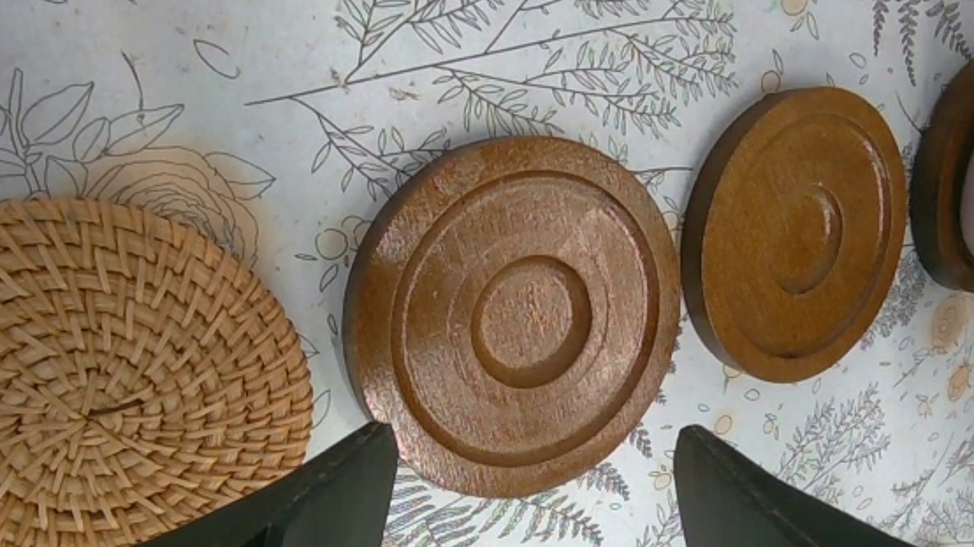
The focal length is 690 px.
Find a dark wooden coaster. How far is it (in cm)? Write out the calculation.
Location: (512, 320)
Edge pixels: (511, 139), (511, 495)
Size in pixels = 495 - 139 = 356 px
True size ≈ 10.5 cm
Distance from the camera = focal length × true size / size in pixels = 690 × 10.5 / 356 = 20.4 cm
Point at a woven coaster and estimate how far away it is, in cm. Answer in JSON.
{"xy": [148, 379], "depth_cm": 16.0}
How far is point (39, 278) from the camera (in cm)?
14.5
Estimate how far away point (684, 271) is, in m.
0.237
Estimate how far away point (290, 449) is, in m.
0.180
